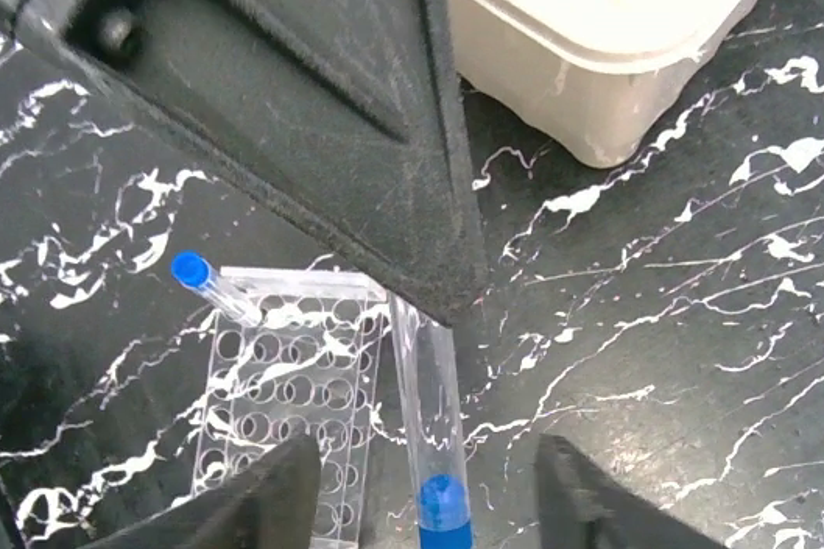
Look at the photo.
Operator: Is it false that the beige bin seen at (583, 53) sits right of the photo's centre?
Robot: no
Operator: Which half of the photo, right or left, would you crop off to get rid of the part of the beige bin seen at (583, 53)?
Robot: right
